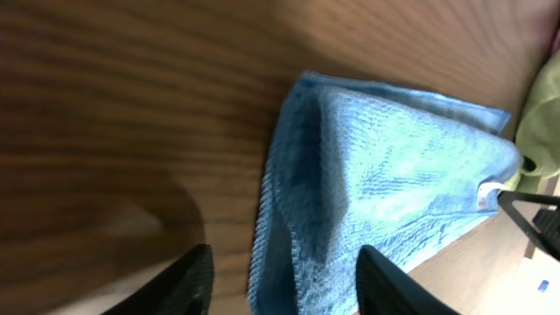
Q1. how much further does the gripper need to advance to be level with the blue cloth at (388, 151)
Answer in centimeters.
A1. Roughly 5.2 centimeters.

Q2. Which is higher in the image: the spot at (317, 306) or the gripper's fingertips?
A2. In the image, the gripper's fingertips appear higher than the spot at (317, 306).

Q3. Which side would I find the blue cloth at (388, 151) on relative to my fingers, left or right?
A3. That's right.

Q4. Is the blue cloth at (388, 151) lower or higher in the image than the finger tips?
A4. In the image, the blue cloth at (388, 151) appears higher than the finger tips.

